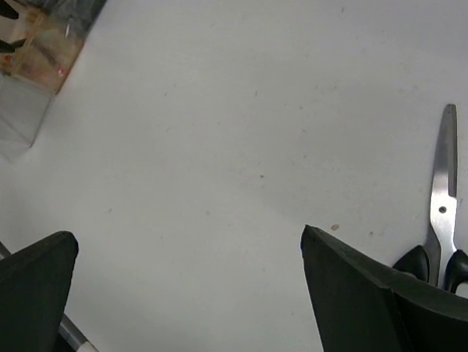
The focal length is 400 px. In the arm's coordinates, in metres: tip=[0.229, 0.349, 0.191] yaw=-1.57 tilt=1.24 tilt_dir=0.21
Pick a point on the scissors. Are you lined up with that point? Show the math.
Scissors: at (422, 261)
Where the gripper would land, going straight down: (313, 273)
Error right in the picture ≈ 0.070 m
Error up in the picture ≈ 0.002 m
Picture right, in the arm's axes = (cos(yaw), sin(yaw)) = (cos(-1.57), sin(-1.57)) = (0.001, -1.000)
Picture up, in the arm's axes = (-sin(yaw), cos(yaw)) = (1.000, 0.001)
Move = error right × picture right + error up × picture up = 0.070 × (0.001, -1.000) + 0.002 × (1.000, 0.001) = (0.002, -0.070) m
Goal = tip + move = (0.229, 0.349) + (0.002, -0.070) = (0.231, 0.279) m
Distance to move = √(0.002² + (-0.070)²) = 0.070 m
Lined up (within 0.02 m)? 0.070 ≥ 0.02, so no
